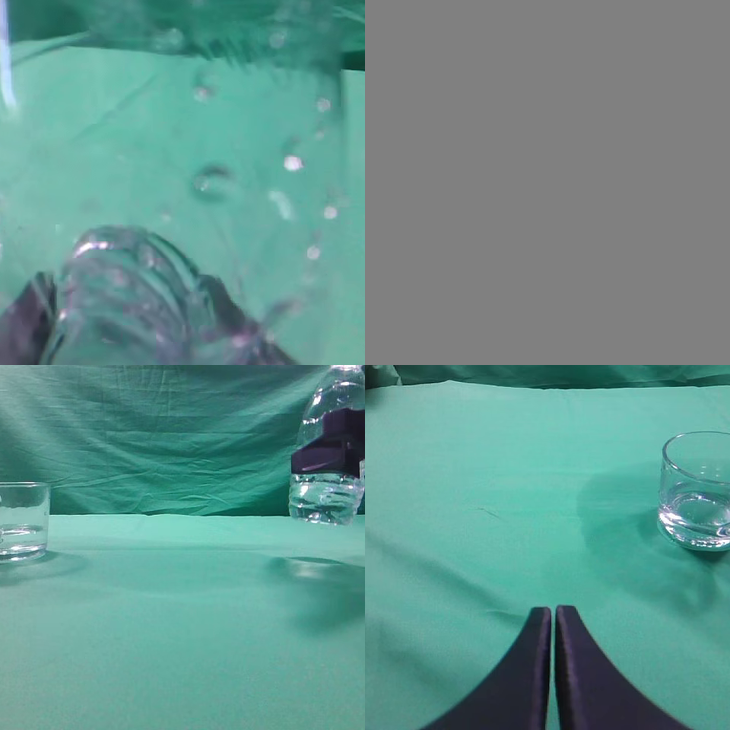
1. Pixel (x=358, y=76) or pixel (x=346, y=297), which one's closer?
pixel (x=346, y=297)
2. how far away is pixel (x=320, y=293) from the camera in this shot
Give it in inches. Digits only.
9.7
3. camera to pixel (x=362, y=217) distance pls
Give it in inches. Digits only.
11.1
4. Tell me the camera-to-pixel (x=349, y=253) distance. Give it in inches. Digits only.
10.3
